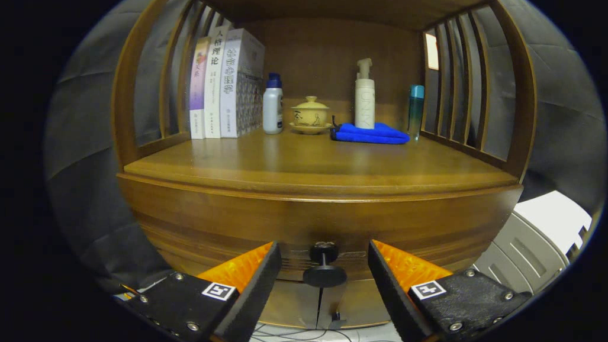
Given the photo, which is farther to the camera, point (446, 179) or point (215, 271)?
point (446, 179)

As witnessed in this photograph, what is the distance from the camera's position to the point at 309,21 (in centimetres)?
35.7

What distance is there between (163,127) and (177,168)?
5.41 inches

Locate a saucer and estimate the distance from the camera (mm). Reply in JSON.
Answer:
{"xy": [309, 130], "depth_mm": 365}

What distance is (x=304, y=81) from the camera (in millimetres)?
434

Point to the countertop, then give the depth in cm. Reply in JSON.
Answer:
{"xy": [293, 170], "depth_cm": 18.8}

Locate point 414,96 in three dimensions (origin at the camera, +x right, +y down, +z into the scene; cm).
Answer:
(23.7, -18.6, 34.1)

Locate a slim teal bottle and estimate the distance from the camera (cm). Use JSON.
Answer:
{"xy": [415, 107], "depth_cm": 35.4}

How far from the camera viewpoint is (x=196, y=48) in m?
0.254

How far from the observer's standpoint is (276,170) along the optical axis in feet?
0.608

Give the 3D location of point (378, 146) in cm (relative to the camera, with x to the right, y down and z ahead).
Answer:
(12.0, -4.5, 29.5)

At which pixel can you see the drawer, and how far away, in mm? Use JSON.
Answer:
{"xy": [205, 226], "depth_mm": 162}

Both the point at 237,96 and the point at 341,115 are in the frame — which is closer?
the point at 237,96

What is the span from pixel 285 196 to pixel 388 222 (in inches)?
3.53

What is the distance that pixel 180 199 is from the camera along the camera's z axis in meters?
0.157

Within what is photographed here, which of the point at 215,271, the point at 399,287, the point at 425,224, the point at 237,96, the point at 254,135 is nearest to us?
the point at 399,287

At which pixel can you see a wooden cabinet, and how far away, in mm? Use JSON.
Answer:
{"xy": [317, 220], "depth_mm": 151}

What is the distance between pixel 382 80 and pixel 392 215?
42.7 cm

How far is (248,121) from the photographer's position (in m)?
0.395

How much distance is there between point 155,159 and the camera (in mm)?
212

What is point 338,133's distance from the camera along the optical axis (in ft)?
1.049

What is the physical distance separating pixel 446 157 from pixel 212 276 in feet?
1.062

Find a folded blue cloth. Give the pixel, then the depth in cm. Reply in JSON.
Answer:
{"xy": [369, 134], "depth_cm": 31.7}
